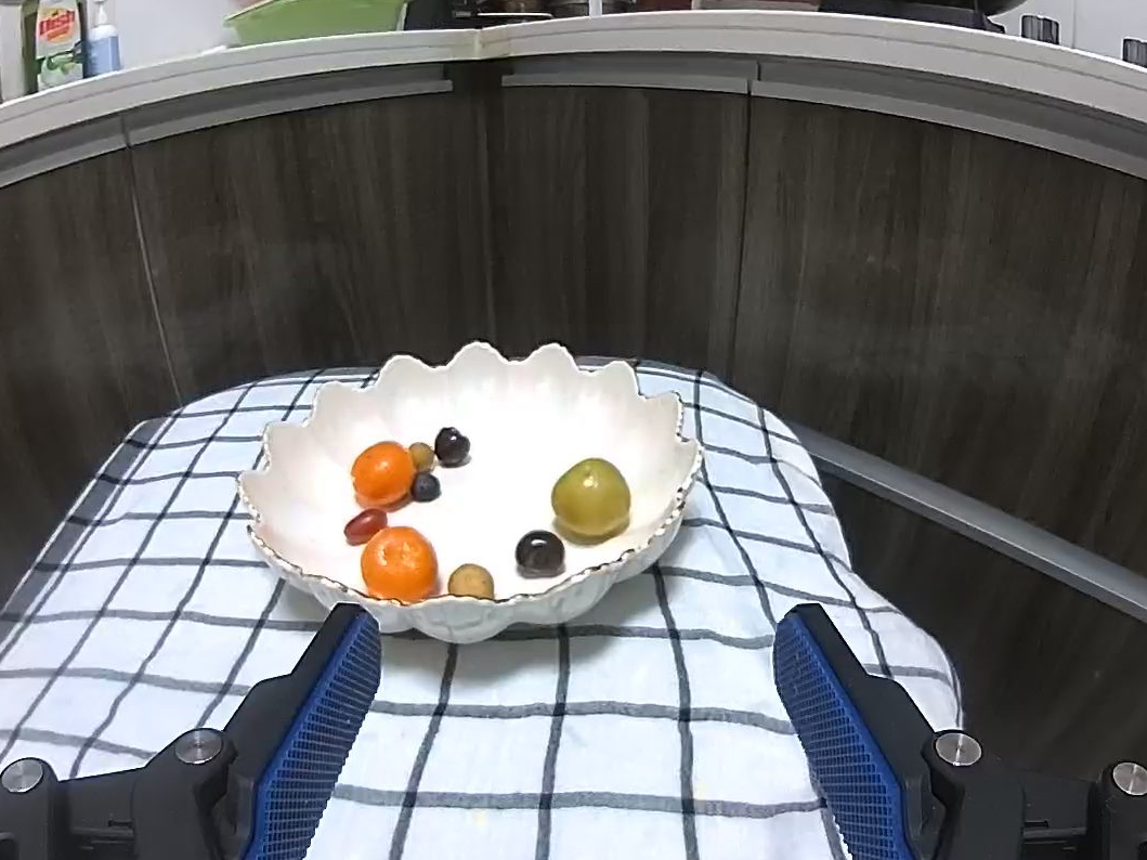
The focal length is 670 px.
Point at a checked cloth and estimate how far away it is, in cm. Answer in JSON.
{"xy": [568, 766], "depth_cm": 27.7}
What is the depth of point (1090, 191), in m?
0.350
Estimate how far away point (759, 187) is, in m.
0.559
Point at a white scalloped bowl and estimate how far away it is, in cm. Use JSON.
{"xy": [503, 393], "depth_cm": 51.1}
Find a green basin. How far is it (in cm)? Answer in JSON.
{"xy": [317, 12], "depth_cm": 79.8}
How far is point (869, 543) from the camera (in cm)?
60.8
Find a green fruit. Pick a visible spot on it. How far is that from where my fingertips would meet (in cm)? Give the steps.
Where the fingertips would meet: pixel (582, 611), depth ≈ 12.9 cm
Green fruit: pixel (590, 499), depth ≈ 39.1 cm
Forward = object depth - fingertip depth = 39.1 - 12.9 = 26.2 cm
Right of the fingertips ≈ 0.7 cm
Down from the fingertips ≈ 0.6 cm
Straight-line distance = √(forward² + right² + down²) = √(26.2² + 0.7² + 0.6²) = 26.2 cm
